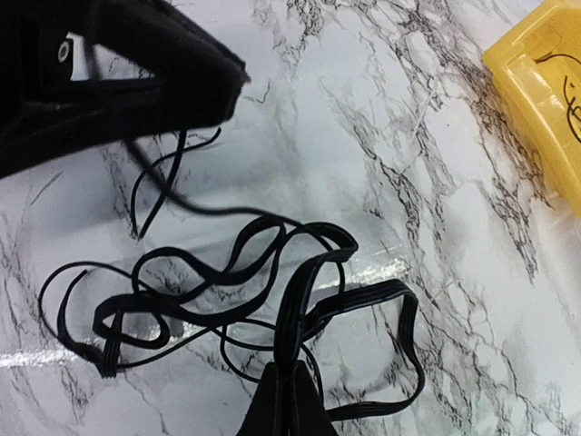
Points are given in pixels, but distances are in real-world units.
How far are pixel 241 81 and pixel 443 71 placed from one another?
176mm

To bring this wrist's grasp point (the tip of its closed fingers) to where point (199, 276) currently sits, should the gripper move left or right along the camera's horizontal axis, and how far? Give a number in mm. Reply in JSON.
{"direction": "left", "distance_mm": 40}

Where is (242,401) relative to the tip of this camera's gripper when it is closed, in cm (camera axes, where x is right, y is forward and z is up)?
(-2.0, 3.3, -3.4)

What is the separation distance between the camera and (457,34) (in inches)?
7.36

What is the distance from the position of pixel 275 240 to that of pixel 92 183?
0.337 feet

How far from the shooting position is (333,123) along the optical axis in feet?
0.526

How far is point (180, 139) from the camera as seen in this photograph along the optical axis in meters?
0.154

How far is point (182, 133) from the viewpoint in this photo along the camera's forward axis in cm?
15.4

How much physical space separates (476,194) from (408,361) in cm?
9.9

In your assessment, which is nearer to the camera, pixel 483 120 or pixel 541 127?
pixel 541 127

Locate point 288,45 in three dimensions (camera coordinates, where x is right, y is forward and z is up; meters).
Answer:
(0.003, 0.172, 0.103)

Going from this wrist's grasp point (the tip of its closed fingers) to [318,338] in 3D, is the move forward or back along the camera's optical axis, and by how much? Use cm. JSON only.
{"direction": "forward", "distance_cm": 4.1}

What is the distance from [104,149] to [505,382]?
0.263 meters

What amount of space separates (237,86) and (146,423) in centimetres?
15.2

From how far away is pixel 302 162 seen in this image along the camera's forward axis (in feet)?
0.505

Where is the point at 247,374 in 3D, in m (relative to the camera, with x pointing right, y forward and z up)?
(-0.016, 0.130, -0.072)

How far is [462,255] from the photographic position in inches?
5.81

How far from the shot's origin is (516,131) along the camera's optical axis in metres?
0.169

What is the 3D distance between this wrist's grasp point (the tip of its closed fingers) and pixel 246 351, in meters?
0.043

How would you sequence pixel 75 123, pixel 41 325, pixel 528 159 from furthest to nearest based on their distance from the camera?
pixel 528 159 → pixel 41 325 → pixel 75 123

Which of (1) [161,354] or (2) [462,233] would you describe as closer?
(1) [161,354]

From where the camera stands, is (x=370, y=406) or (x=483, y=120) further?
(x=483, y=120)

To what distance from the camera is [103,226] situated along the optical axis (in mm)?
141

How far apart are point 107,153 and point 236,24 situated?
113 mm

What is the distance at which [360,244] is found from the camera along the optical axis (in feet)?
0.479

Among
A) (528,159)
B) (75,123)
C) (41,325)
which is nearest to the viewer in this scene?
(75,123)

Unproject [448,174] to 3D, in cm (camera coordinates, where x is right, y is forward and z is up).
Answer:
(9.3, 15.8, 2.3)
